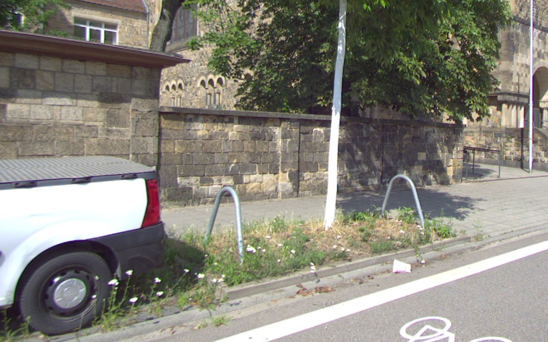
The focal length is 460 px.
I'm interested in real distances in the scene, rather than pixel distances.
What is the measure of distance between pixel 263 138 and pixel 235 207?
61.4 inches

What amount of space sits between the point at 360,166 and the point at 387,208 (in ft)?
7.72

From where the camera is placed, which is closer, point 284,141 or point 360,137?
point 284,141

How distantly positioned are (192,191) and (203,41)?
2.90 m

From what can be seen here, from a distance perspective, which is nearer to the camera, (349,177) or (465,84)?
(349,177)

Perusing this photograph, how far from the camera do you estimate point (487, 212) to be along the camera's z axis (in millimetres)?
8600

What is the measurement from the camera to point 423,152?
12229 mm

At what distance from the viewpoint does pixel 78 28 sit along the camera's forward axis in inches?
1409

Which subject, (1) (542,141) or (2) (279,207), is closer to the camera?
(2) (279,207)

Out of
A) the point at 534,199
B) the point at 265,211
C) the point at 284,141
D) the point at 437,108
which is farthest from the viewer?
the point at 437,108

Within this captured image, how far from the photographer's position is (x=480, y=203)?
375 inches

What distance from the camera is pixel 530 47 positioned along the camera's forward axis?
20667mm

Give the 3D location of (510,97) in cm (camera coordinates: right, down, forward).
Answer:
(1168, -346, 2149)

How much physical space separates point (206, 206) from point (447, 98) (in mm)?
7679

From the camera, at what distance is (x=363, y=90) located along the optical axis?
9998 mm

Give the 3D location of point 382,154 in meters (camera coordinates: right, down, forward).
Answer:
(2.72, -0.39, 11.28)

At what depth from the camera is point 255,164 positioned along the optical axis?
365 inches

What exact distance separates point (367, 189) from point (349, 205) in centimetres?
237

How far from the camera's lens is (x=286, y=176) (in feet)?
31.7

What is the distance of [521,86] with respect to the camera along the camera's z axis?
807 inches

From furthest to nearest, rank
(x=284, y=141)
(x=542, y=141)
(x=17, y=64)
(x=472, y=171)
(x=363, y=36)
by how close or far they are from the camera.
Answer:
(x=542, y=141)
(x=472, y=171)
(x=284, y=141)
(x=17, y=64)
(x=363, y=36)

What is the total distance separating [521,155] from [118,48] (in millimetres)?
19637

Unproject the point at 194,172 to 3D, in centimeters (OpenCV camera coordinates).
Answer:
(-142, 2, 857)
